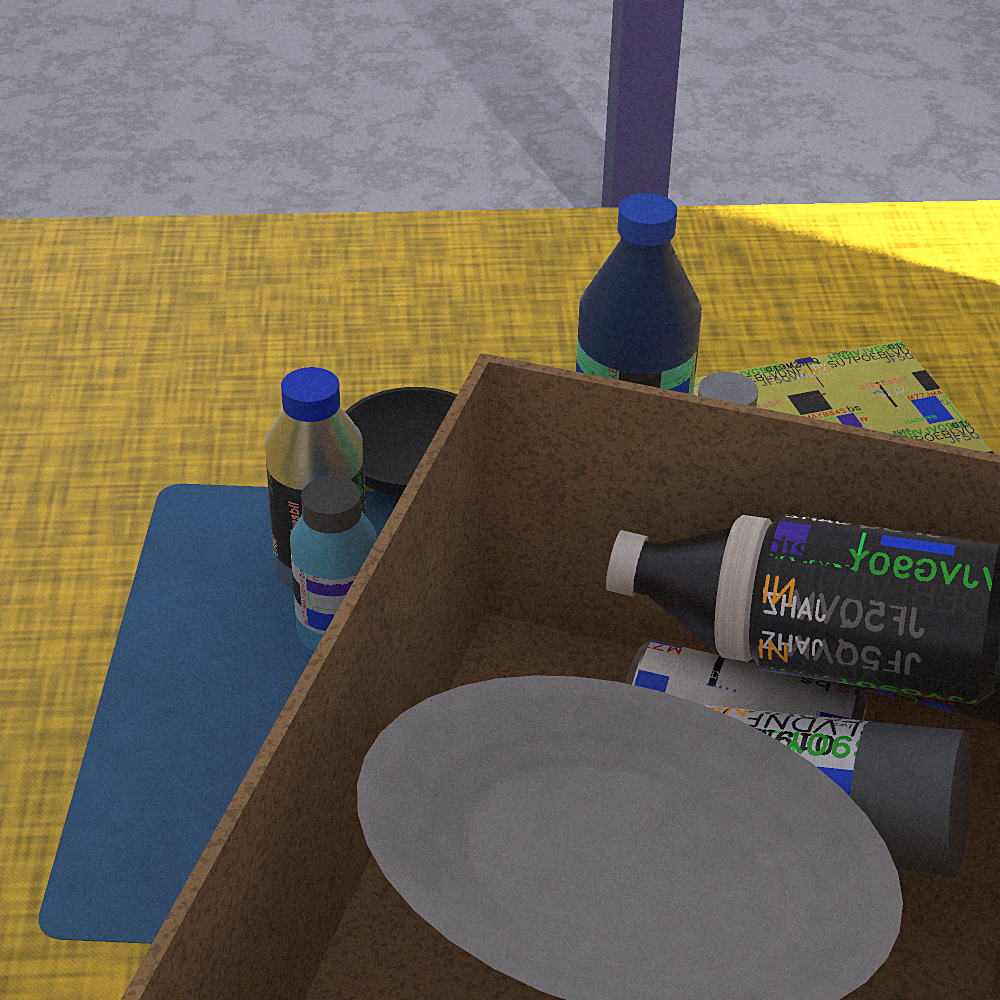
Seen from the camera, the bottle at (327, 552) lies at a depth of 95.0 centimetres.
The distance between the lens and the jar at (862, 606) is 78.0 centimetres.
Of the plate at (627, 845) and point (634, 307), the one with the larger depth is point (634, 307).
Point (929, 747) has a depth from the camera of 76.8 centimetres.
